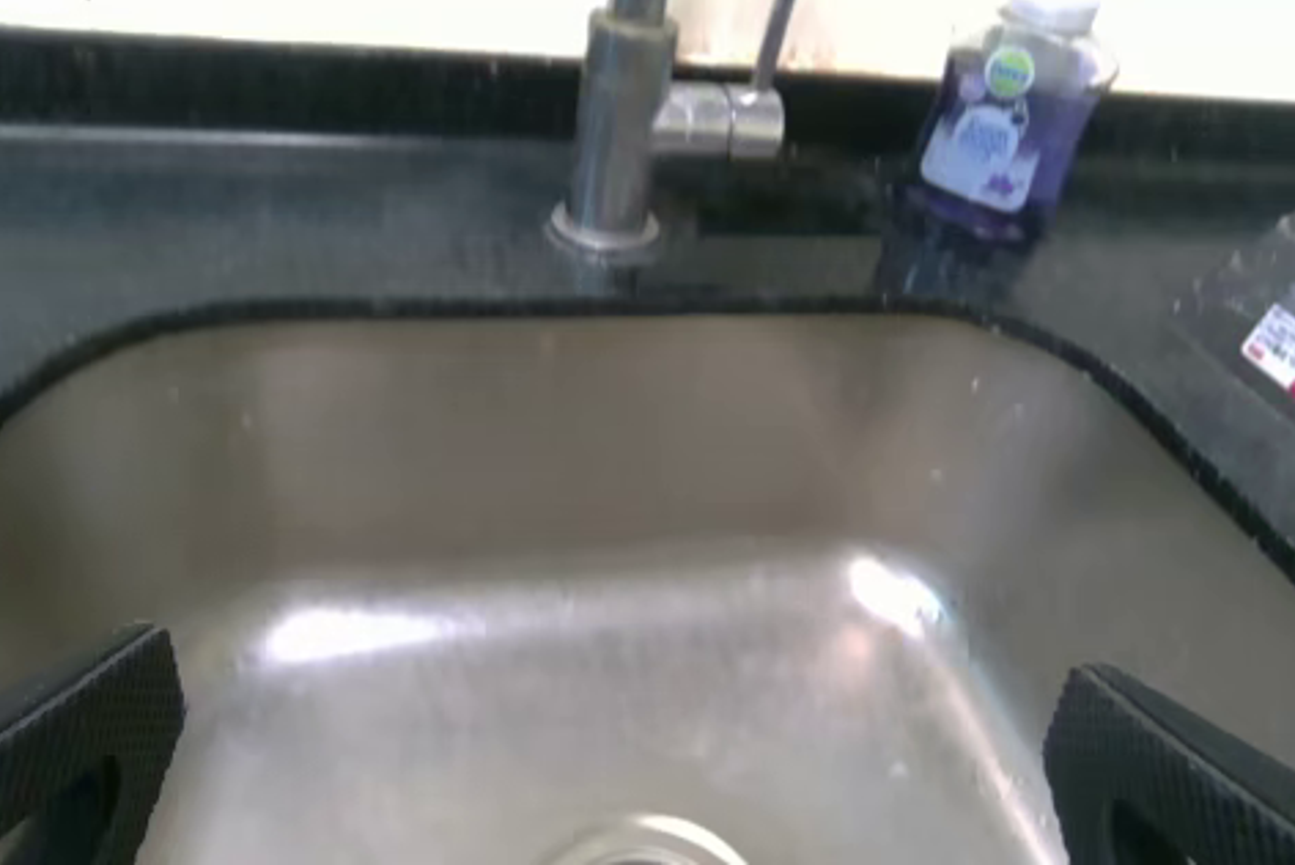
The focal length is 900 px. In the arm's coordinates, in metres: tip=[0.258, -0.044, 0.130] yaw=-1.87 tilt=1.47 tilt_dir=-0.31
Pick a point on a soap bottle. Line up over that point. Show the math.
Soap bottle: pixel (1030, 78)
Where the gripper would land: below the picture
Gap right in the picture ≈ 0.185 m
Gap up in the picture ≈ 0.387 m
Picture right, in the arm's axes = (cos(yaw), sin(yaw)) = (cos(-1.87), sin(-1.87)) = (-0.295, -0.956)
Picture up, in the arm's axes = (-sin(yaw), cos(yaw)) = (0.956, -0.295)
Move = gap right × picture right + gap up × picture up = 0.185 × (-0.295, -0.956) + 0.387 × (0.956, -0.295) = (0.315, -0.291) m
Goal = tip + move = (0.258, -0.044) + (0.315, -0.291) = (0.573, -0.335) m
Distance to move = √(0.315² + (-0.291)²) = 0.429 m
Already lined up (within 0.02 m)? 0.429 ≥ 0.02, so no
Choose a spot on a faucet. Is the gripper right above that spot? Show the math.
Faucet: pixel (646, 113)
Where the gripper would land: below the picture
Gap right in the picture ≈ -0.001 m
Gap up in the picture ≈ 0.299 m
Picture right, in the arm's axes = (cos(yaw), sin(yaw)) = (cos(-1.87), sin(-1.87)) = (-0.295, -0.956)
Picture up, in the arm's axes = (-sin(yaw), cos(yaw)) = (0.956, -0.295)
Move = gap right × picture right + gap up × picture up = -0.001 × (-0.295, -0.956) + 0.299 × (0.956, -0.295) = (0.286, -0.087) m
Goal = tip + move = (0.258, -0.044) + (0.286, -0.087) = (0.544, -0.131) m
Distance to move = √(0.286² + (-0.087)²) = 0.299 m
Lined up (within 0.02 m)? 0.299 ≥ 0.02, so no
